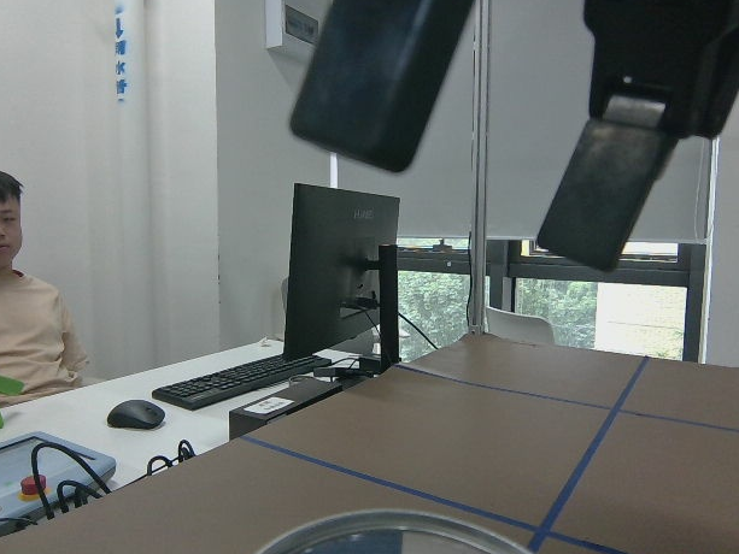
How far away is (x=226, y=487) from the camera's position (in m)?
0.603

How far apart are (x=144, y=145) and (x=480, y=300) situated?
163.6cm

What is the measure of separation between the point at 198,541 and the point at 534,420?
49.6 centimetres

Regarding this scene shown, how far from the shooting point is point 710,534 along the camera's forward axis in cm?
51.9

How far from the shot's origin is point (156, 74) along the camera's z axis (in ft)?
7.533

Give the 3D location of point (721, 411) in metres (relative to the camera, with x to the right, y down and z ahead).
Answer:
(0.541, 0.207, 0.852)

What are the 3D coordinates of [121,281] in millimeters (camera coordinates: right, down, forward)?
(-1028, 17, 2327)

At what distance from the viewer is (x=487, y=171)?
131.1 centimetres

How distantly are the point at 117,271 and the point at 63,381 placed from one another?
2.829 ft

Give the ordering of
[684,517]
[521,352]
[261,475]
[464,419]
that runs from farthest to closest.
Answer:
[521,352], [464,419], [261,475], [684,517]

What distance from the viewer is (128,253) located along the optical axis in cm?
230.6

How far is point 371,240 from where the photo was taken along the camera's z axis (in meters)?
1.252

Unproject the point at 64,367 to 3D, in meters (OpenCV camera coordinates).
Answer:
(-0.887, 0.265, 1.635)

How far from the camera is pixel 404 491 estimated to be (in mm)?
598

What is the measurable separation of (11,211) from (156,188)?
0.840 metres

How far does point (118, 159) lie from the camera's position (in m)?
2.284

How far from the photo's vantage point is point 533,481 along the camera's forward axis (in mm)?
621

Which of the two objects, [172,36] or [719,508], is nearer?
[719,508]

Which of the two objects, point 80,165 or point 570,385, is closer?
point 570,385

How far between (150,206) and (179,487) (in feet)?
6.414

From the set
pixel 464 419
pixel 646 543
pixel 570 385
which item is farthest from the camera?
pixel 570 385

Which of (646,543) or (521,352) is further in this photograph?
(521,352)

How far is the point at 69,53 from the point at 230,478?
2.186 m
